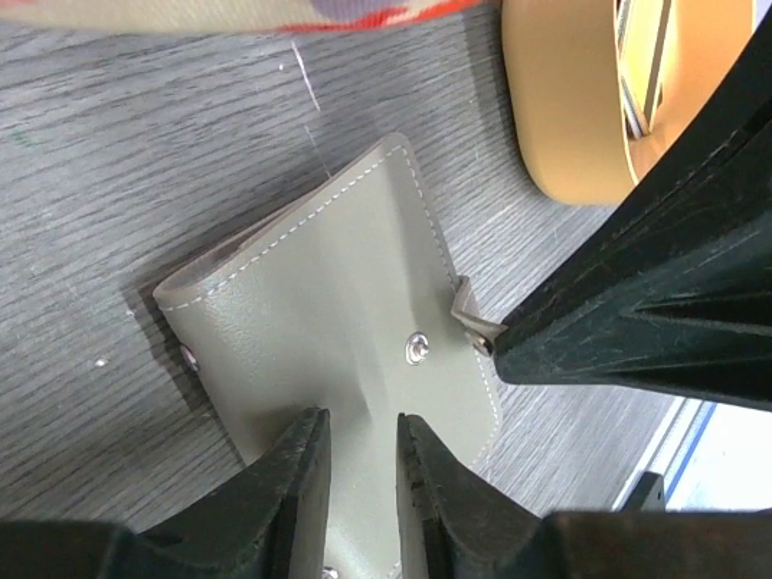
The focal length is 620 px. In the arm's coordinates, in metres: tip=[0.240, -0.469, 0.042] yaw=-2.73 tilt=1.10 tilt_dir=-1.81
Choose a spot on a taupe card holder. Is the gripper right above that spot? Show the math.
Taupe card holder: pixel (308, 308)
Where the gripper would land: (342, 421)
Error right in the image ≈ -0.012 m
Error up in the image ≈ 0.028 m
Image right, in the arm's axes = (cos(yaw), sin(yaw)) = (cos(-2.73), sin(-2.73)) = (-0.916, -0.400)
Image up, in the arm's axes = (-sin(yaw), cos(yaw)) = (0.400, -0.916)
Move = error right * image right + error up * image up = -0.012 * (-0.916, -0.400) + 0.028 * (0.400, -0.916) = (0.022, -0.021) m
Target = tip + move = (0.240, -0.469) + (0.022, -0.021) = (0.262, -0.490) m
Length of the move = sqrt(0.022^2 + (-0.021)^2) = 0.030 m
Lined up (within 0.02 m)? 0.030 >= 0.02, so no
